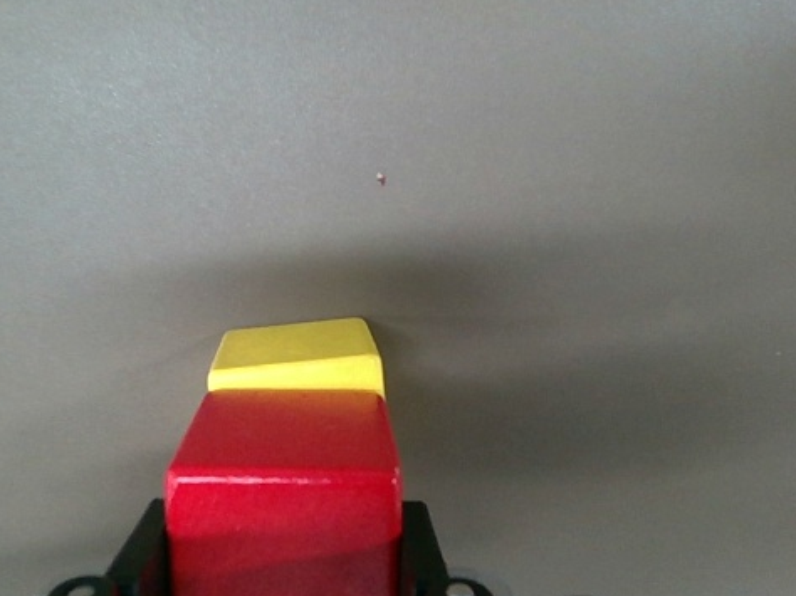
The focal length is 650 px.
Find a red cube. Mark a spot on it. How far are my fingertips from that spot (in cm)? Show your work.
Where the fingertips would meet: at (286, 535), depth ≈ 16.4 cm
Red cube: at (282, 482), depth ≈ 13.6 cm
Ahead = object depth - fingertip depth = 13.6 - 16.4 = -2.8 cm
Right of the fingertips ≈ 0.1 cm
Down from the fingertips ≈ -2.2 cm
Total distance = sqrt(ahead^2 + right^2 + down^2) = sqrt((-2.8)^2 + 0.1^2 + (-2.2)^2) = 3.6 cm
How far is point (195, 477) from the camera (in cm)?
13.6
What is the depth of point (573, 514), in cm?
24.8
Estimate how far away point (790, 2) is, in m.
0.220
